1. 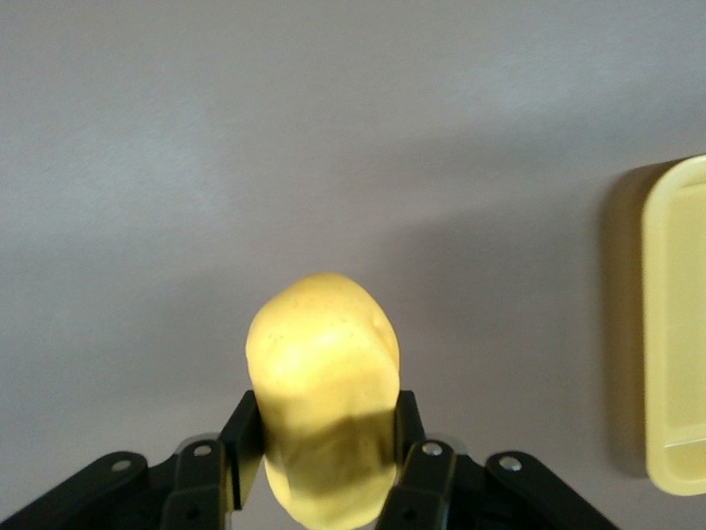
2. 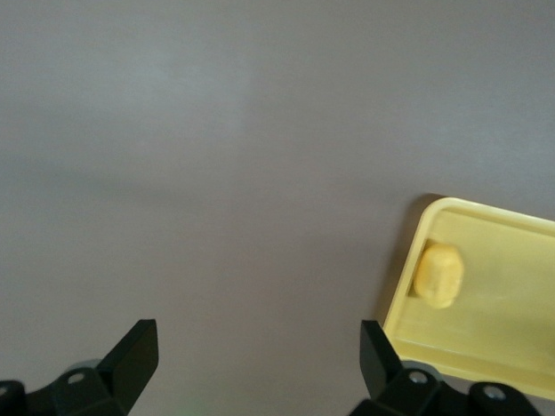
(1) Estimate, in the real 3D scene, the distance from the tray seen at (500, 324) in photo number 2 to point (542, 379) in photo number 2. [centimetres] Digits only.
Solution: 11.0
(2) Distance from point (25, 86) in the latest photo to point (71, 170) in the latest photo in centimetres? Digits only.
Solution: 13.4
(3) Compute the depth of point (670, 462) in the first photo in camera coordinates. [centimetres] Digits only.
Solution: 34.1
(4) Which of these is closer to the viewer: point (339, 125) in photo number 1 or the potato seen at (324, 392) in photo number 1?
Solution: potato seen at (324, 392) in photo number 1
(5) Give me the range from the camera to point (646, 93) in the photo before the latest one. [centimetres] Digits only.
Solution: 28.7
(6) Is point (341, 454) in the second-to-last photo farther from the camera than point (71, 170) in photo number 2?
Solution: No
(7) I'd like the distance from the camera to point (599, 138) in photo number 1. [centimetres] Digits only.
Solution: 29.3
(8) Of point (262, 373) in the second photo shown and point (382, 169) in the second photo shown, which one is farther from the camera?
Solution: point (262, 373) in the second photo shown
